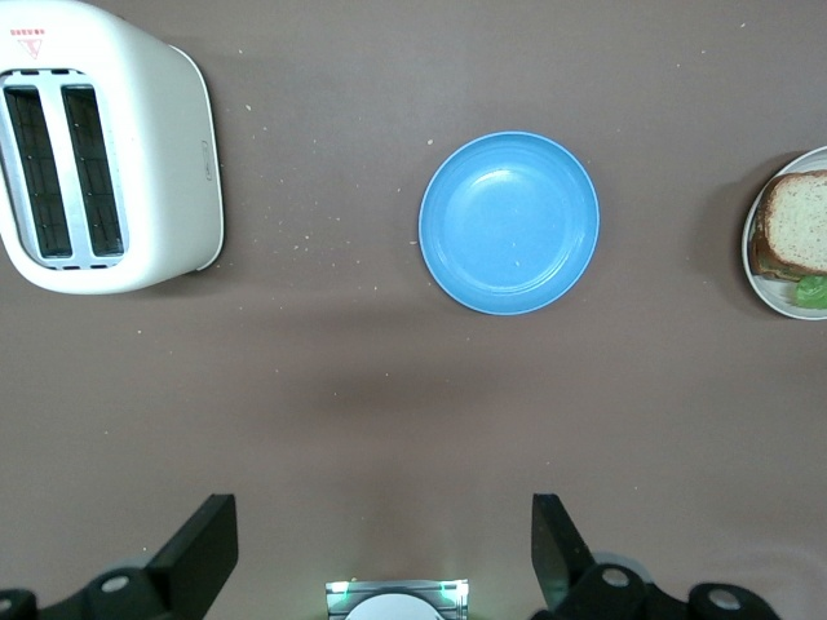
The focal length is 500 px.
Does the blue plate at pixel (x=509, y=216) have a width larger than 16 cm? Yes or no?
yes
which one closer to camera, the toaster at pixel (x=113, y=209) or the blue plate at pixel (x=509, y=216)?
the toaster
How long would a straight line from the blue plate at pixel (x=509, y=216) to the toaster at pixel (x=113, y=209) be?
39.0 cm
